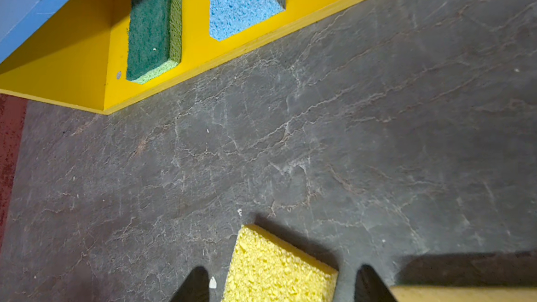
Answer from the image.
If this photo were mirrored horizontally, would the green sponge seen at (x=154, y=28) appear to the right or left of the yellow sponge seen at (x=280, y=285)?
right
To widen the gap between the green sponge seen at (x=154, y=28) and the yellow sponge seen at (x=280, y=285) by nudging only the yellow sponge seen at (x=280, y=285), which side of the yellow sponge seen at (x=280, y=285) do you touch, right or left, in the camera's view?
left
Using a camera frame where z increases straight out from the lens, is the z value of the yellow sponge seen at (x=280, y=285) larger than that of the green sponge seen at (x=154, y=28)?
no
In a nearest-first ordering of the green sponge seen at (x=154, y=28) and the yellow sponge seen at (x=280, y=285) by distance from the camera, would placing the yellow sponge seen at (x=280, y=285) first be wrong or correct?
correct
